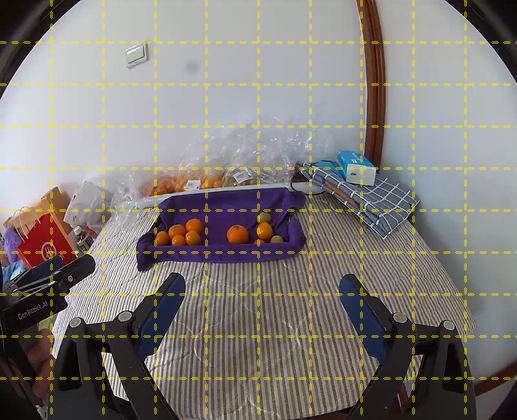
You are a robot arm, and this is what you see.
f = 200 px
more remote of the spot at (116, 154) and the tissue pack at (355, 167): The spot at (116, 154).
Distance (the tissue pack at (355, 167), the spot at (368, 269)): 28.5cm.
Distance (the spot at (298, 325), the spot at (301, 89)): 64.2cm.
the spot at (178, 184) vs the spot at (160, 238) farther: The spot at (178, 184).
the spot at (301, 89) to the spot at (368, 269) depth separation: 21.3cm.
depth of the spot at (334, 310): 27.2cm.
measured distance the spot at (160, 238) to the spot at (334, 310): 37.3cm.
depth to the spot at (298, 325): 26.1cm.
